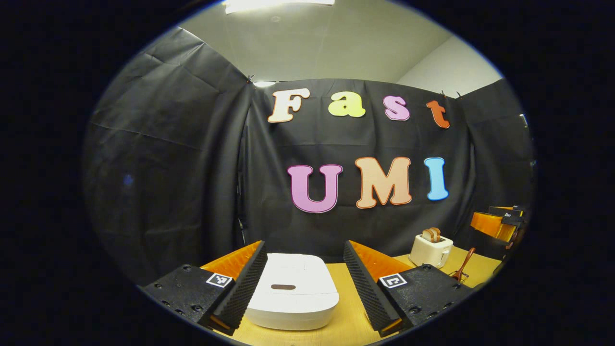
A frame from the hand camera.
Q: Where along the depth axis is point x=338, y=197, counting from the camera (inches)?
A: 30.9 in
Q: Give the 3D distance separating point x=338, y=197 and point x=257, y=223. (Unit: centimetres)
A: 49.5 cm
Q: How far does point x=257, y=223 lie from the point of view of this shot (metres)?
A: 0.828 m
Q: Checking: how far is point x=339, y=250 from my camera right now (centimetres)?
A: 75.6 cm
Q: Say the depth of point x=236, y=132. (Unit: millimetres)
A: 843 mm
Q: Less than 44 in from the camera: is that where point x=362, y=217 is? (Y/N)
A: Y
